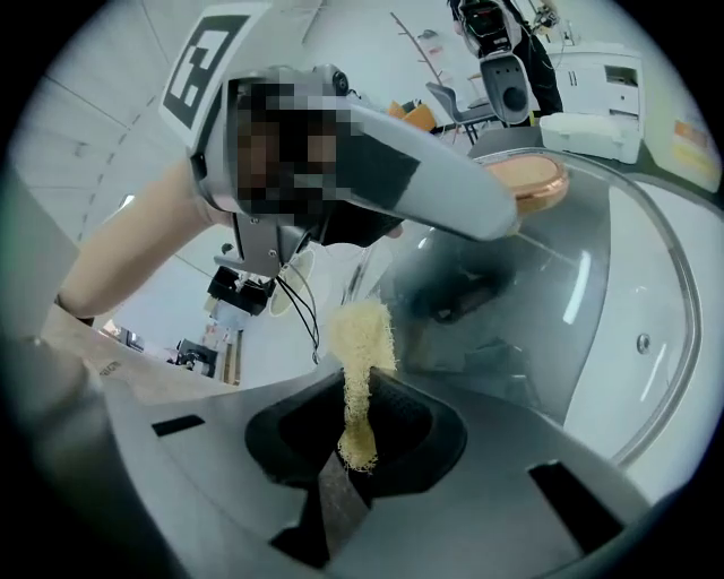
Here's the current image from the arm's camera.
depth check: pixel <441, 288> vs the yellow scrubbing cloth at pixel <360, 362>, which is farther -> Pixel <441, 288> is the more distant one.
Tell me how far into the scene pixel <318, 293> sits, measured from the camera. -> 138.0 cm or so.
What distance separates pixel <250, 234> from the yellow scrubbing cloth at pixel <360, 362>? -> Looks like 10.8 cm.
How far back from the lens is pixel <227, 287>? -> 264.1 cm, roughly.
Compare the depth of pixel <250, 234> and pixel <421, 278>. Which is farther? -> Looks like pixel <421, 278>.
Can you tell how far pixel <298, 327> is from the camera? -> I'd say 181.5 cm.
